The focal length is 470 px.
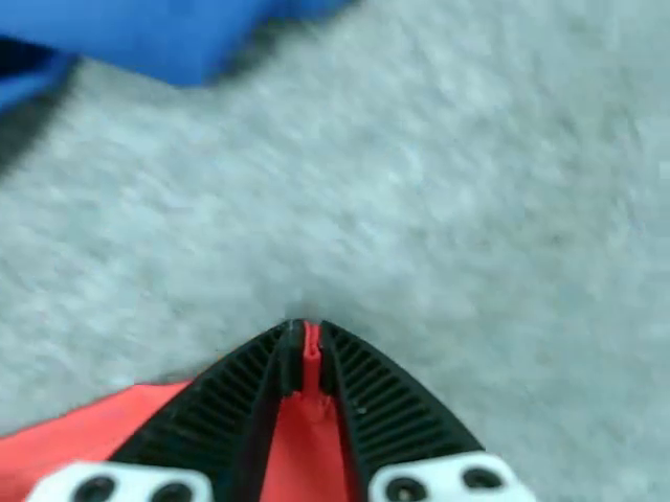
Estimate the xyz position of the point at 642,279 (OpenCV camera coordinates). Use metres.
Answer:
(0.086, 0.009, 0.130)

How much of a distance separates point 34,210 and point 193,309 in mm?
42

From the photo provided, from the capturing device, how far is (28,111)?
101mm

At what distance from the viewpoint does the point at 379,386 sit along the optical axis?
0.096 m

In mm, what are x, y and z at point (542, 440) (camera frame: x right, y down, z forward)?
(66, 58, 144)

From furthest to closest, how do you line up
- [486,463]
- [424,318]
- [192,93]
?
[424,318], [192,93], [486,463]

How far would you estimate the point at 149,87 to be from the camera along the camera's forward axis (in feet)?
0.334

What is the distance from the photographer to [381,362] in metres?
0.104

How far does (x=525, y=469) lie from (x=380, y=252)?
0.086 metres

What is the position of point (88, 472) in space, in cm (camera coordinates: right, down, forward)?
(-3.6, 3.4, 7.3)

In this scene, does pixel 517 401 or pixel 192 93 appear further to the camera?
pixel 517 401

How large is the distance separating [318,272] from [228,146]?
0.037 m

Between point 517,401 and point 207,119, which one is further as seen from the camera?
point 517,401

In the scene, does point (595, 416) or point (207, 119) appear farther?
point (595, 416)

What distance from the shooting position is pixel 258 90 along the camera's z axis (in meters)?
0.104

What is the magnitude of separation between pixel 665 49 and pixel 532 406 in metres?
0.099

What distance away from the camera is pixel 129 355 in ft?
0.395

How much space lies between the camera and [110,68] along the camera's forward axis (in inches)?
3.94

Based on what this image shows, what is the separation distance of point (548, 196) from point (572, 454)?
8.3 centimetres

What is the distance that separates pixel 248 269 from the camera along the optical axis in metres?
0.117

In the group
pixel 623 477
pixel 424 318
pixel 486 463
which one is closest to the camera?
pixel 486 463

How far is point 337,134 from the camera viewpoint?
10.9 cm

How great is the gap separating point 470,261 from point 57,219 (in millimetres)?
100
